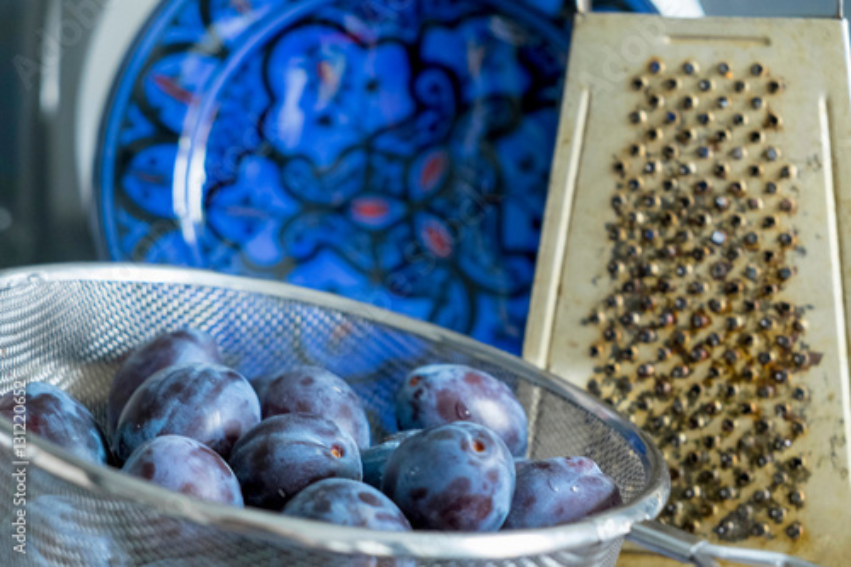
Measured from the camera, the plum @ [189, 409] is 37.6 centimetres away.
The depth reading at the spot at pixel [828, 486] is 48.1 centimetres.
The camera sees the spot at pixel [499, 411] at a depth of 41.3 centimetres.
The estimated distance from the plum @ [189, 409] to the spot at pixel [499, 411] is 9.9 centimetres.
